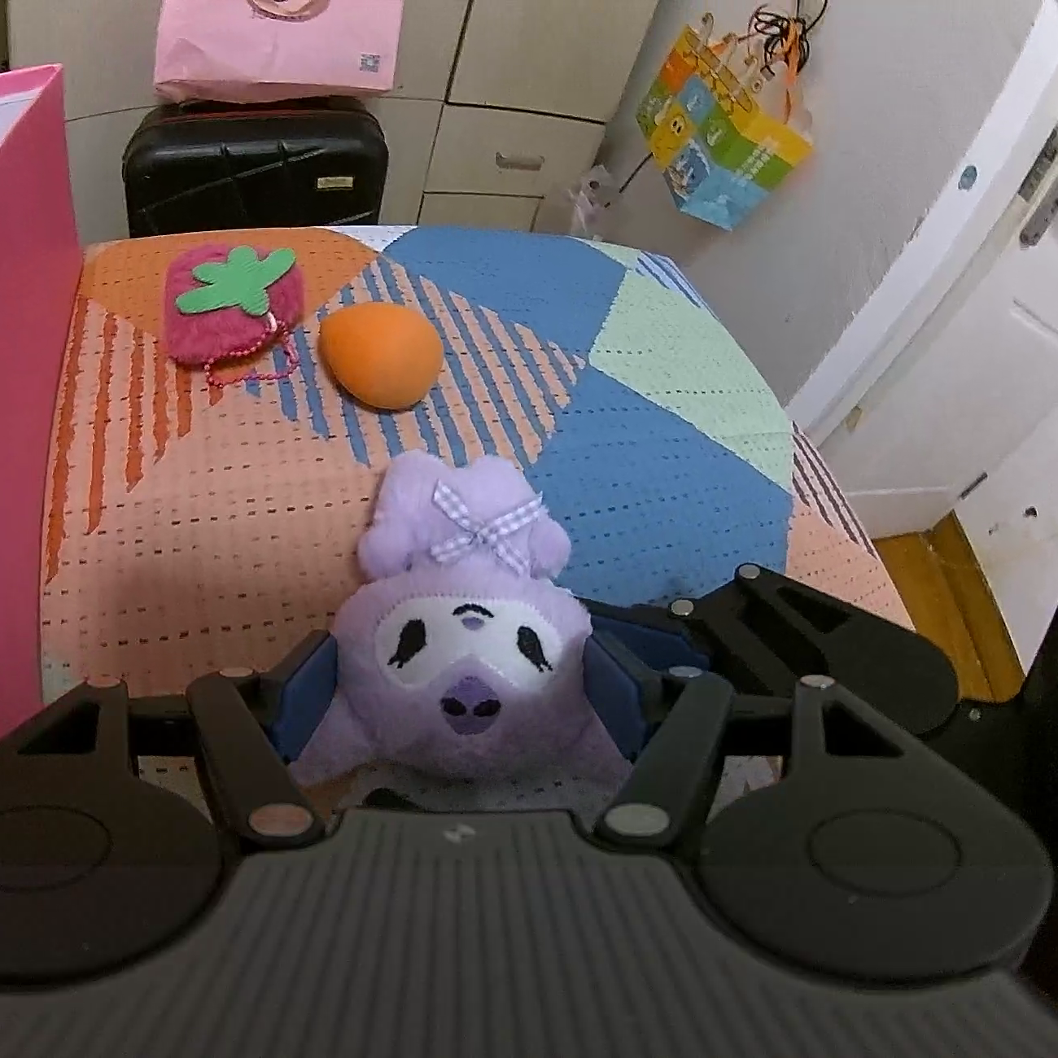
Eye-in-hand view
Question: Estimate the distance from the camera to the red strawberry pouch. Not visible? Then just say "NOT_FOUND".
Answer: 8.2 inches.

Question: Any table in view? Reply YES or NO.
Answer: YES.

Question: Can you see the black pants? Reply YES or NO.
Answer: NO.

